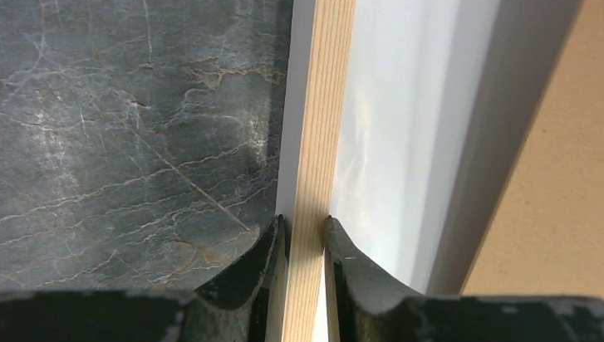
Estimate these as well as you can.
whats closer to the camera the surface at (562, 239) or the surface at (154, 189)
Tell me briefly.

The surface at (154, 189), I think.

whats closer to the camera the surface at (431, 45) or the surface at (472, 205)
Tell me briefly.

The surface at (431, 45), I think.

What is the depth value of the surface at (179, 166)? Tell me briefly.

It's roughly 136mm from the lens.

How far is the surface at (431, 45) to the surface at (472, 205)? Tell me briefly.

Roughly 88mm.

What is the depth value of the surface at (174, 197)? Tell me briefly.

Maybe 139mm.

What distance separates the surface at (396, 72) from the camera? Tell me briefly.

Depth: 147mm.

